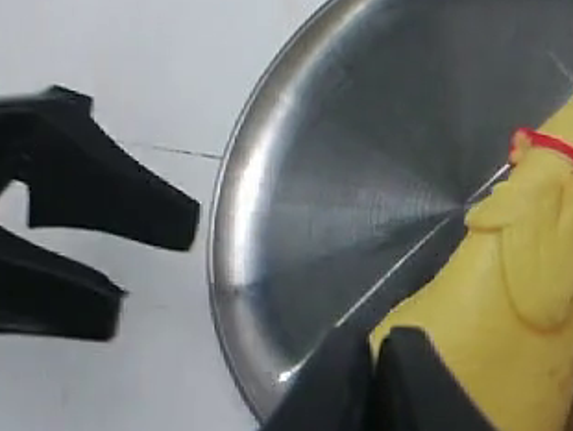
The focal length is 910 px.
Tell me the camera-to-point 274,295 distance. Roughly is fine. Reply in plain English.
Roughly 43 centimetres from the viewpoint.

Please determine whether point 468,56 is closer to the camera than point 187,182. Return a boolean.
true

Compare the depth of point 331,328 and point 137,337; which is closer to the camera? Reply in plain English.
Closer: point 331,328

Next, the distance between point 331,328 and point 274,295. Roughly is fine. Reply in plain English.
I get 3 centimetres.

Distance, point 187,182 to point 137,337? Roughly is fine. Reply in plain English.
Approximately 8 centimetres.

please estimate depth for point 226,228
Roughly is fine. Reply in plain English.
Approximately 45 centimetres.

